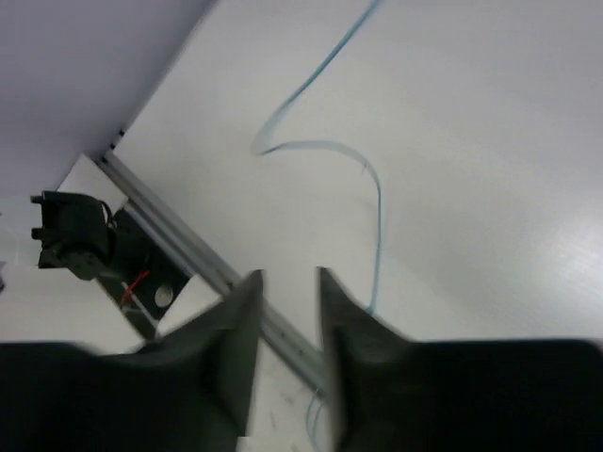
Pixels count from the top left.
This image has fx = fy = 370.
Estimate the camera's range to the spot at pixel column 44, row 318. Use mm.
It's about 594 millimetres away.

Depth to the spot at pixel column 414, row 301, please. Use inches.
About 13.9 inches from the camera.

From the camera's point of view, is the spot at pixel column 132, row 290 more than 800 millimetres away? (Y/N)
N

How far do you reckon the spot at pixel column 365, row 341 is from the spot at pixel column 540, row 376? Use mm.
About 47 millimetres.

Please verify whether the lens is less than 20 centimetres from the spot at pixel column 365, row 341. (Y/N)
Y

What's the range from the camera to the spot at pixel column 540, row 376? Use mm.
I'd estimate 31 millimetres.

